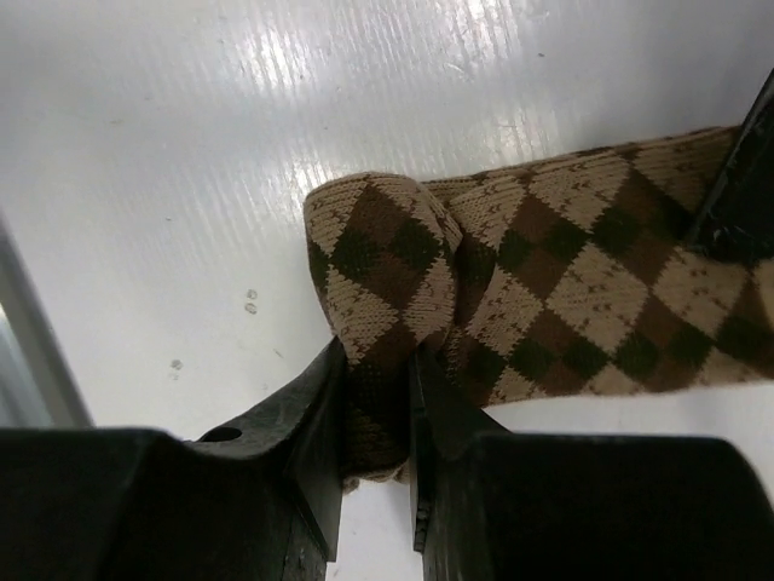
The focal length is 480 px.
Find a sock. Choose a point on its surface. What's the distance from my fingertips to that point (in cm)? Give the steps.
Where the fingertips would meet: pixel (380, 347), depth ≈ 14.9 cm
Sock: pixel (567, 279), depth ≈ 14.5 cm
Forward = object depth - fingertip depth = 14.5 - 14.9 = -0.4 cm
Right of the fingertips ≈ 5.7 cm
Down from the fingertips ≈ -2.1 cm
Distance = √(forward² + right² + down²) = √((-0.4)² + 5.7² + (-2.1)²) = 6.1 cm
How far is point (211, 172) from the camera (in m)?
0.165
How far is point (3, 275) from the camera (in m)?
0.183
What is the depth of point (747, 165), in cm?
10.7
